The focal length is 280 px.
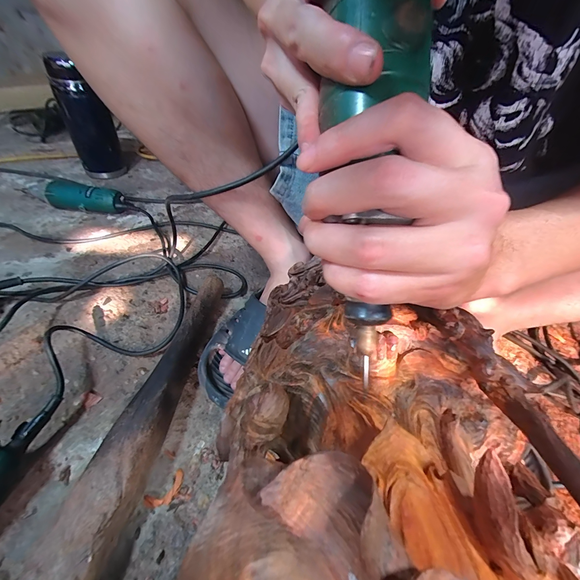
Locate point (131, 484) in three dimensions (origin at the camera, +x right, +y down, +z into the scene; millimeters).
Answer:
(-139, 171, 246)

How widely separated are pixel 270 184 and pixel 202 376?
9.37 inches

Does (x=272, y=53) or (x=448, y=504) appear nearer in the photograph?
(x=448, y=504)

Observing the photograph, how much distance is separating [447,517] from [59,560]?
273 millimetres

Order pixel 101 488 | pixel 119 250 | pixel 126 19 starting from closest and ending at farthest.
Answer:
pixel 126 19 < pixel 101 488 < pixel 119 250

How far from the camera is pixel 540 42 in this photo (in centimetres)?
15.7

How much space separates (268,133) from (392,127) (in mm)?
230

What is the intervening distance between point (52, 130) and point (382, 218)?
114.2cm

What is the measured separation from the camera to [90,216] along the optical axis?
598 millimetres

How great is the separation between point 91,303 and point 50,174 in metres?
0.544

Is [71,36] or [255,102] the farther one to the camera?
[255,102]

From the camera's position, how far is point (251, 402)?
15.3 cm

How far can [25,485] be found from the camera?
26.9 centimetres

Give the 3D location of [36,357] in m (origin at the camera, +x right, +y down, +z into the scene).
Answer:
(-0.326, 0.086, 0.360)

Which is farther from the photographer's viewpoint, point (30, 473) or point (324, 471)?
point (30, 473)

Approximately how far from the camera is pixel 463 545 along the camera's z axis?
3.79 inches

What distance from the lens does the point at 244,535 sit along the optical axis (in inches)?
4.16

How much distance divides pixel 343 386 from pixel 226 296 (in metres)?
0.328

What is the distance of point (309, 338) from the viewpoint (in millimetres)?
174

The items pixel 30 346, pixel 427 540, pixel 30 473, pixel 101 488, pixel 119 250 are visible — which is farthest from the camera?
pixel 119 250

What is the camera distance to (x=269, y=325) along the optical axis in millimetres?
229

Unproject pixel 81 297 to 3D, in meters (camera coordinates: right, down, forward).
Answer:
(-0.320, 0.011, 0.429)

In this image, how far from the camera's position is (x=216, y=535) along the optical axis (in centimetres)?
10.8
